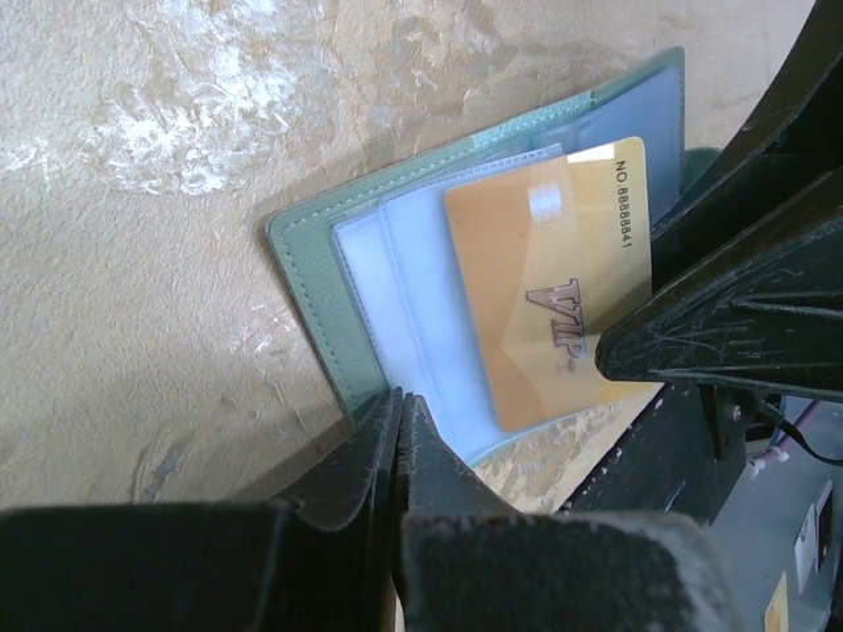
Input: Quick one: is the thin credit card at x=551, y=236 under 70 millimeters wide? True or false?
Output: true
